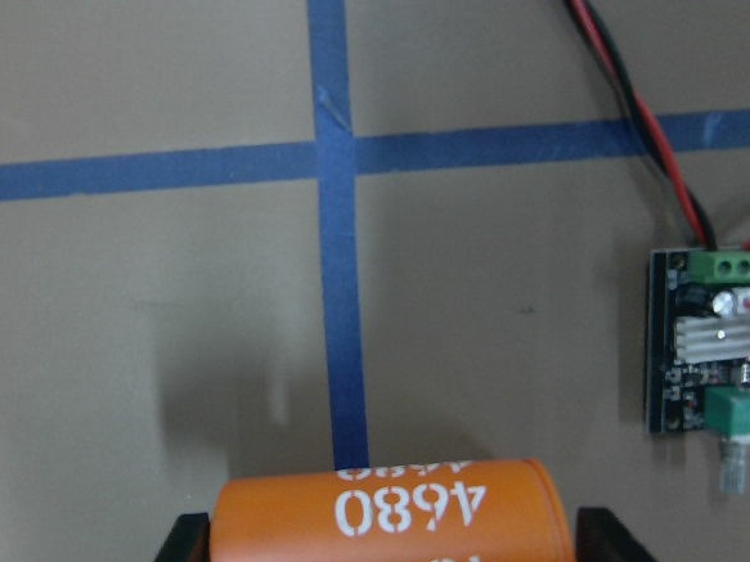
**Question:** If you pull the small circuit board at <700, 288> toward the centre of the photo, on which side of it are you, left or right? Format: JSON
**Answer:** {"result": "left"}

**Question:** To set a sponge in the same half of the image as the small circuit board at <700, 288>, should the robot put it in the right or left half? Format: JSON
**Answer:** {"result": "right"}

